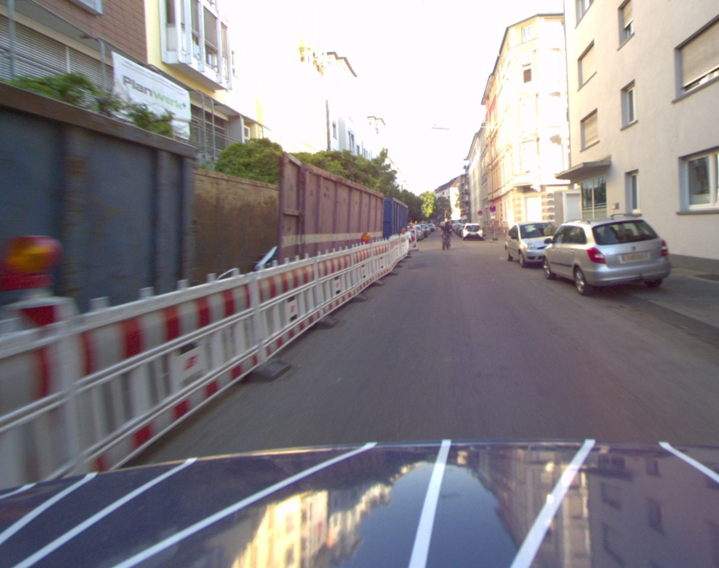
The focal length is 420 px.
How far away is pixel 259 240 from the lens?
11.5 meters

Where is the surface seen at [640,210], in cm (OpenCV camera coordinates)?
(897, -226, 1187)

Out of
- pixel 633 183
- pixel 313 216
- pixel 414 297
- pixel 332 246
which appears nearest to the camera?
pixel 313 216

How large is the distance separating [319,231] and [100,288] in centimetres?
505

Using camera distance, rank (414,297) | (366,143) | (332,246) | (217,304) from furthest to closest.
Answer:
1. (366,143)
2. (414,297)
3. (332,246)
4. (217,304)

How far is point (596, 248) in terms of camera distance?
7195 mm

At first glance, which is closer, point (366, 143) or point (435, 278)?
point (435, 278)

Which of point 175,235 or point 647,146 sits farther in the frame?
point 647,146

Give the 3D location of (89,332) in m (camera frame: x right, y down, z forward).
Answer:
(-1.72, 0.29, 3.32)

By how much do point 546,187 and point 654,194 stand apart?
2028 cm

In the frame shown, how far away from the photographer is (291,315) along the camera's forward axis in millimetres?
6074

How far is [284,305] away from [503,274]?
28.5 feet

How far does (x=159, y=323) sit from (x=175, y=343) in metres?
0.22

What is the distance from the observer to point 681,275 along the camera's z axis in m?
9.37

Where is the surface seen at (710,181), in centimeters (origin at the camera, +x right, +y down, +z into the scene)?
(896, -255, 904)

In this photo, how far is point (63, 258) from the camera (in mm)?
3150

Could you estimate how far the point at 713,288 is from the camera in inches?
296

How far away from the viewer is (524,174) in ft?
97.0

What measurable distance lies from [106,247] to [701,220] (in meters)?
11.0

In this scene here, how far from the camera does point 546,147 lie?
28.8 m

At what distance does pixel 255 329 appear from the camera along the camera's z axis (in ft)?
16.4

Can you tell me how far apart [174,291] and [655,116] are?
12256 millimetres

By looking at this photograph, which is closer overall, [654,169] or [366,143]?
[654,169]
